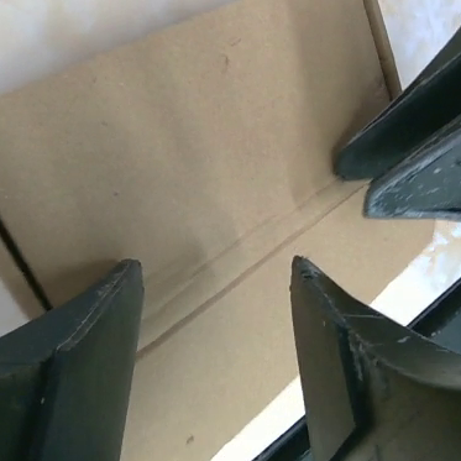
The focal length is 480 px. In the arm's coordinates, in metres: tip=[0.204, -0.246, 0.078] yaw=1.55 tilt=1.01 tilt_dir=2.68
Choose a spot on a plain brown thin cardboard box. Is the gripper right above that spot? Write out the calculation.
Plain brown thin cardboard box: at (176, 151)
Going straight down, the gripper lands at: (187, 265)
Offset right in the picture ≈ -0.005 m
Offset up in the picture ≈ 0.038 m
Picture right, in the arm's axes = (cos(yaw), sin(yaw)) = (cos(1.55), sin(1.55)) = (0.021, 1.000)
Picture up, in the arm's axes = (-sin(yaw), cos(yaw)) = (-1.000, 0.021)
Move = offset right × picture right + offset up × picture up = -0.005 × (0.021, 1.000) + 0.038 × (-1.000, 0.021) = (-0.038, -0.004) m
Goal = tip + move = (0.204, -0.246) + (-0.038, -0.004) = (0.166, -0.250) m
Distance to move = √((-0.038)² + (-0.004)²) = 0.038 m
Lined up (within 0.02 m)? 0.038 ≥ 0.02, so no
